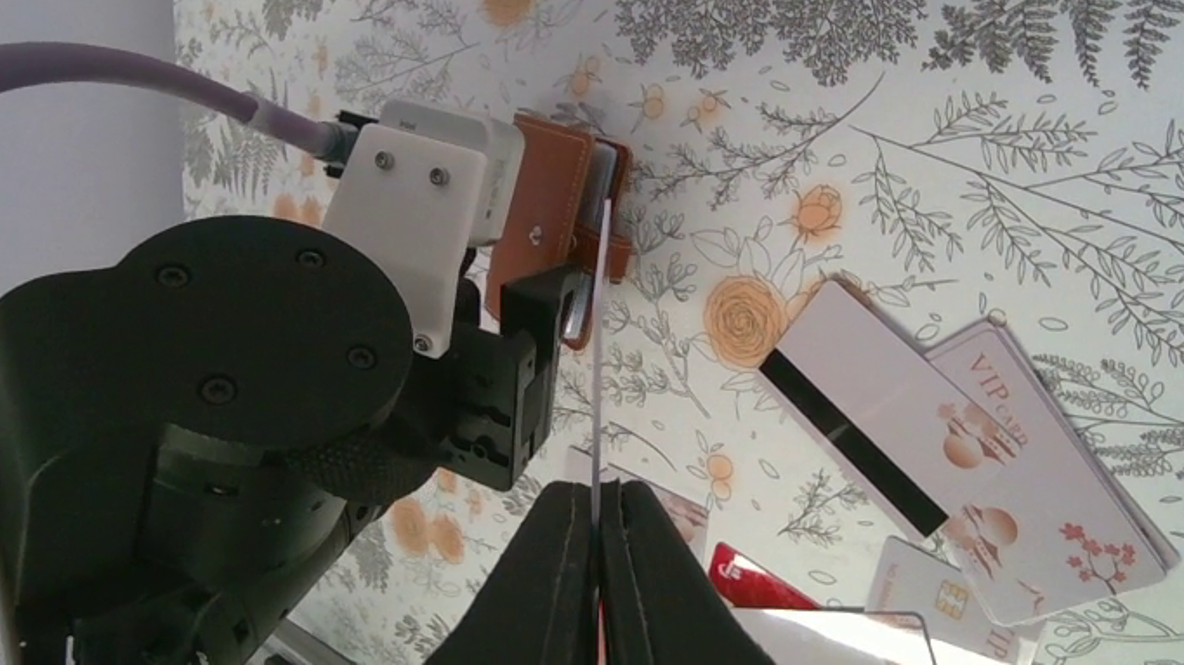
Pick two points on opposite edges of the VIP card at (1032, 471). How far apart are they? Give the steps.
Actual size: about 4.8 cm
Endpoints: (951, 517), (1078, 446)
Size in the image = sqrt((1078 - 951)^2 + (517 - 446)^2) = 145 px
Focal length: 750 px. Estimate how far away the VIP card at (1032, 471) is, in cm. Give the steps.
Distance from the camera = focal length * actual size / size in the image = 750 * 4.8 / 145 = 24.8 cm
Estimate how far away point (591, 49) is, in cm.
36.2
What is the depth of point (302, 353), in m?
0.14
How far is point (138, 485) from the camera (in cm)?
13.2
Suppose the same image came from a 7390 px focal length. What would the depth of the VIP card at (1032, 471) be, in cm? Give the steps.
Distance from the camera = focal length * actual size / size in the image = 7390 * 4.8 / 145 = 244.6 cm
